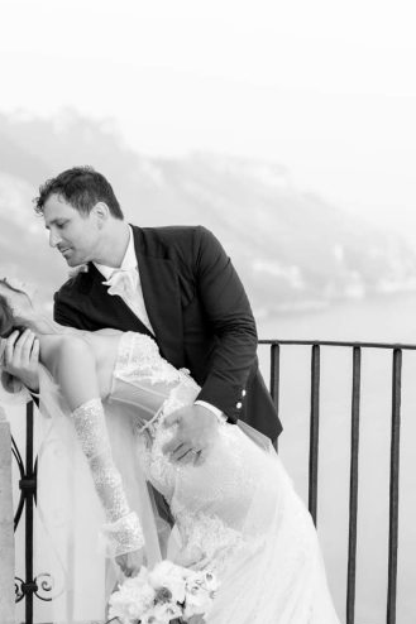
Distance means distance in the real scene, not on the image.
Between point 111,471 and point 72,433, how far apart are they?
23 cm

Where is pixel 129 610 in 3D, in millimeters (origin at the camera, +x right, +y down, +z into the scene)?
(-175, 668, 3136)

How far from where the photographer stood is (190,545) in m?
3.46

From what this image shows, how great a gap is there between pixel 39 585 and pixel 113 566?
3.79 ft

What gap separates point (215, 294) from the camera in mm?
3525

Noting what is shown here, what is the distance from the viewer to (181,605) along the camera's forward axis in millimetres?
3124

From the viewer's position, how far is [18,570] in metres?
6.33

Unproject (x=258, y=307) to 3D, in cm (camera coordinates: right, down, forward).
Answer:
(50, -4, 1396)

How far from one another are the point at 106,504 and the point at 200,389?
0.37 metres

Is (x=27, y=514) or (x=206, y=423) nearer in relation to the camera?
(x=206, y=423)

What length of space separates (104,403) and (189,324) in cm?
29

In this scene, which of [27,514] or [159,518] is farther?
[27,514]

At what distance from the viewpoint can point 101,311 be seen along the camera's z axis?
139 inches

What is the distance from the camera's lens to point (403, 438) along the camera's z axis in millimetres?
18284

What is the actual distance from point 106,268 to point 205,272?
0.25m

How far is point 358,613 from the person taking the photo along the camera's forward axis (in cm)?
1548

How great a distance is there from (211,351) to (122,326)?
0.77ft

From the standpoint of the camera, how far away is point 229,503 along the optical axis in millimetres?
3444

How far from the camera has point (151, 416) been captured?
3.52m

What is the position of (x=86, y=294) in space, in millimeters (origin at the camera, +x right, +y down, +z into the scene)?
(-307, -43, 3558)
